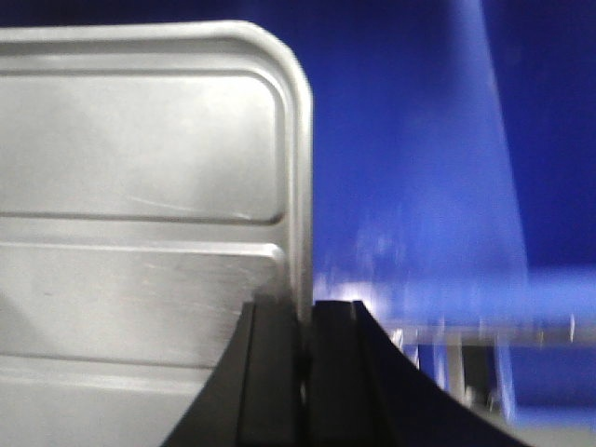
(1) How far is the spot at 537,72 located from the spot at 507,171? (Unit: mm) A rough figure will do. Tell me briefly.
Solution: About 83 mm apart.
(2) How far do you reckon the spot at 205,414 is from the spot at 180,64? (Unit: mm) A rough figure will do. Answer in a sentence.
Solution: The distance is about 82 mm.
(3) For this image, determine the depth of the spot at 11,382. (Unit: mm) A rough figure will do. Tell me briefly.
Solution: Somewhere near 141 mm.
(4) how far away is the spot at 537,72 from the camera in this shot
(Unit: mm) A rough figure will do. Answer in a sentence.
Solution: It's roughly 376 mm from the lens.
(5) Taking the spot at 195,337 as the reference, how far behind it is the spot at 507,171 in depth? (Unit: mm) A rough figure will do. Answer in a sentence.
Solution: It's 258 mm farther away.
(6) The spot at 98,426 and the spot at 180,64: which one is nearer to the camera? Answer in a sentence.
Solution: The spot at 180,64 is the nearer one.
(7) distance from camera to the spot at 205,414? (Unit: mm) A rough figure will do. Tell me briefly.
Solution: Estimated at 70 mm.
